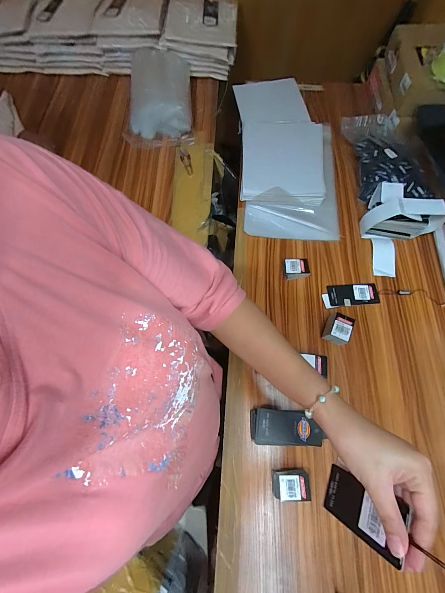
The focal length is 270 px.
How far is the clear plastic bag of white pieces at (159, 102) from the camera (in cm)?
79.5
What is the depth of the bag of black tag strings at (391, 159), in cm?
70.7
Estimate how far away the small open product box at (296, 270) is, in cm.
61.6
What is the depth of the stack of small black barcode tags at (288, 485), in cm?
46.0
